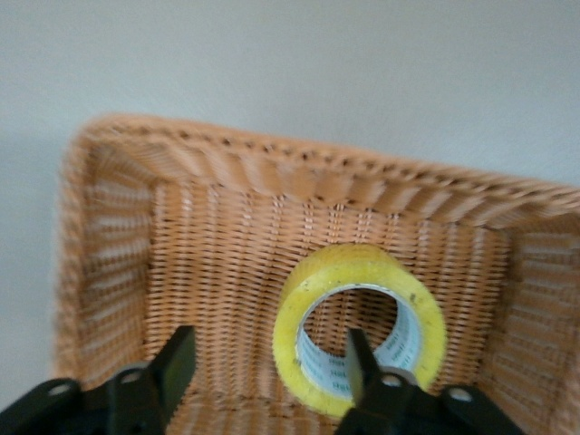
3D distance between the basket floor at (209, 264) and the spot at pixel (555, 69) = 30.0 cm
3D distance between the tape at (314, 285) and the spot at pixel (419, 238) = 10.1 cm
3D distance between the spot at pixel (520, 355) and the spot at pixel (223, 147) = 26.0 cm
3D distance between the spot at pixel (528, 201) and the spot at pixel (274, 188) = 16.5 cm
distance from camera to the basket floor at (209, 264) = 27.8 cm
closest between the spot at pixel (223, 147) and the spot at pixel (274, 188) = the spot at pixel (223, 147)
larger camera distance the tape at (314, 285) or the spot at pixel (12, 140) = the spot at pixel (12, 140)
